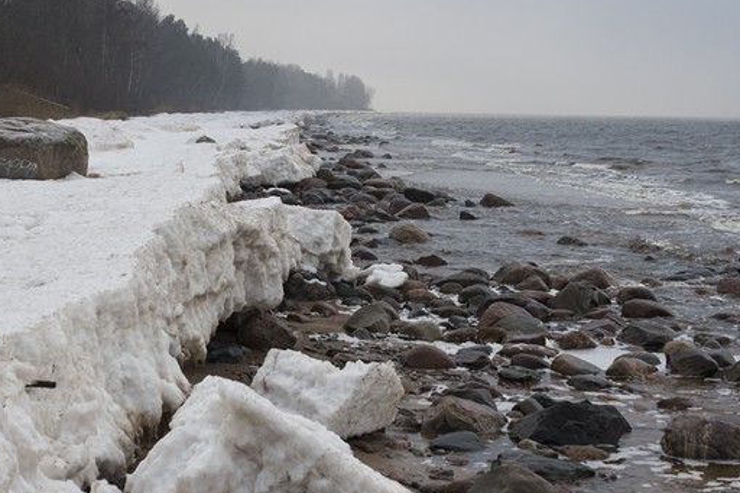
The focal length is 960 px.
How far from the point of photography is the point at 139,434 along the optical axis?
505 cm

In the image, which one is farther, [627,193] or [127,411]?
[627,193]

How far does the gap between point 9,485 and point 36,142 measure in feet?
33.7

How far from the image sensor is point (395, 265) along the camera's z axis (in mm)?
12828

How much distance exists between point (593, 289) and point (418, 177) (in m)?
19.2

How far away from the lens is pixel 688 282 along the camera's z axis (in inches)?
540

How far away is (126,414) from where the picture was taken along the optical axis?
5.03m

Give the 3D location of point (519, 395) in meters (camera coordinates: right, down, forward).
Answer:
(1.21, 1.20, 7.73)

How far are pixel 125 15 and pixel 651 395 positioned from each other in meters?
60.5

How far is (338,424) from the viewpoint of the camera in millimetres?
6009

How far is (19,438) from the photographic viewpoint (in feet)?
11.4

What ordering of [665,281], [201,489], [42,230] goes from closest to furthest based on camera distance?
1. [201,489]
2. [42,230]
3. [665,281]

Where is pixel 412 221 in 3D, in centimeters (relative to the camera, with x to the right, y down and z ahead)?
(84, -48, 1906)

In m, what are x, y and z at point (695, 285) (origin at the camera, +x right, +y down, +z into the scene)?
(4.56, 0.55, 13.50)

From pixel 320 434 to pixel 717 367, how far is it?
5.50 m

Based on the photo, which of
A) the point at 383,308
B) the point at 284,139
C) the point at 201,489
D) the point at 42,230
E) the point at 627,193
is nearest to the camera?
the point at 201,489

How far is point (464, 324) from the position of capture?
1022 centimetres

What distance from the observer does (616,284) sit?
13325 millimetres

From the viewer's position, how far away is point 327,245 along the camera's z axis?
11.4 metres

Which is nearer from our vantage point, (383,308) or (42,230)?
(42,230)

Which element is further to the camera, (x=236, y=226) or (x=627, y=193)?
(x=627, y=193)

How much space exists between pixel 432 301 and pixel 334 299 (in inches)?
47.4

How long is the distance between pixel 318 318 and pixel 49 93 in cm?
3552
